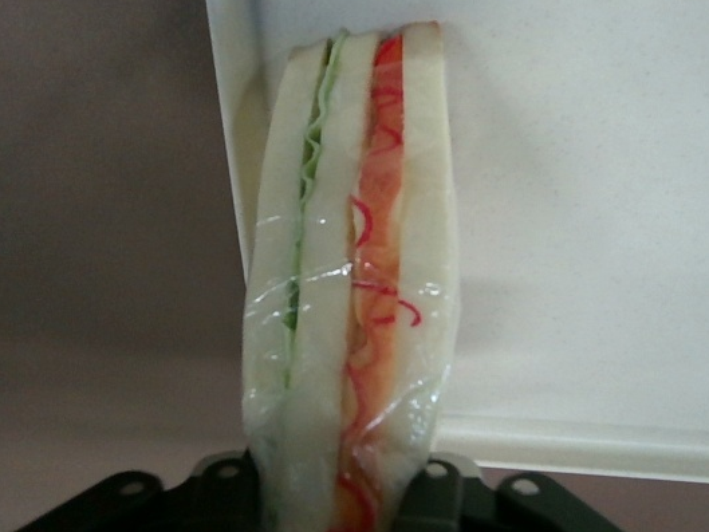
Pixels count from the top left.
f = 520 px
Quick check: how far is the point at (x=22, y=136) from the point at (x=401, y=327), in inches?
6.4
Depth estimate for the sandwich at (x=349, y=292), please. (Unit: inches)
4.6
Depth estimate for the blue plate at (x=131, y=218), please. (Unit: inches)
not visible
